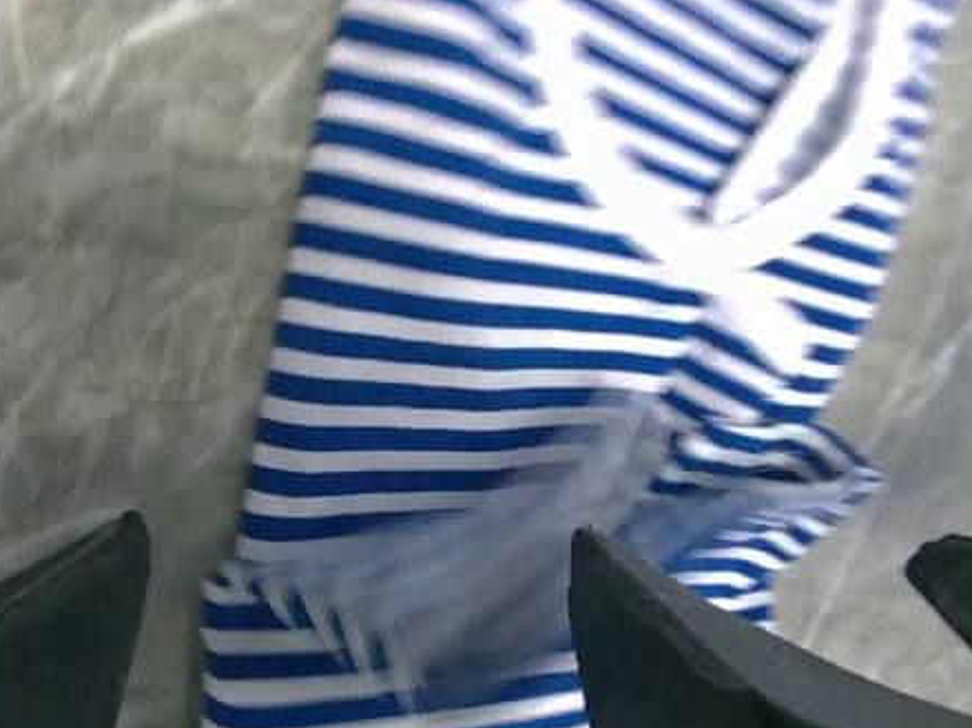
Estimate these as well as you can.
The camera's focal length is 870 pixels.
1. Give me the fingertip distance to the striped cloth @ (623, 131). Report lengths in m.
That's about 0.123 meters.
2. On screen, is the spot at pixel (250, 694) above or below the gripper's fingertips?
In the 2D image, the spot at pixel (250, 694) is below the gripper's fingertips.
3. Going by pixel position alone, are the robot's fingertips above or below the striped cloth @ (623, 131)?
The robot's fingertips appear below the striped cloth @ (623, 131) in the image.
